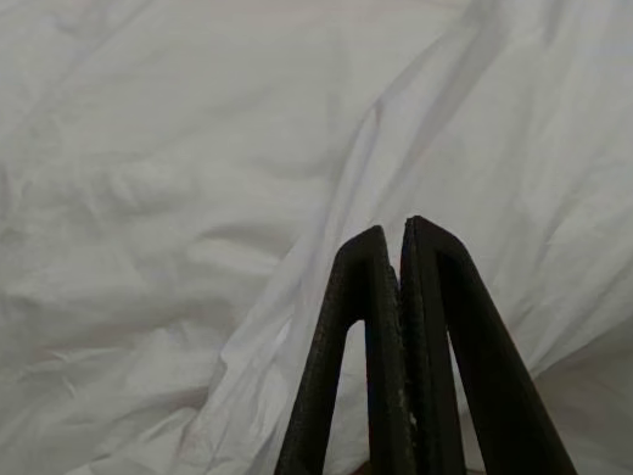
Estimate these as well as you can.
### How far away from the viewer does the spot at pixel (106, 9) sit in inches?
23.4 inches

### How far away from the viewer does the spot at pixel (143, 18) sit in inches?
22.6 inches

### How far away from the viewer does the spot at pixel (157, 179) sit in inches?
20.0 inches

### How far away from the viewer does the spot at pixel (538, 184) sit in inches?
16.7 inches

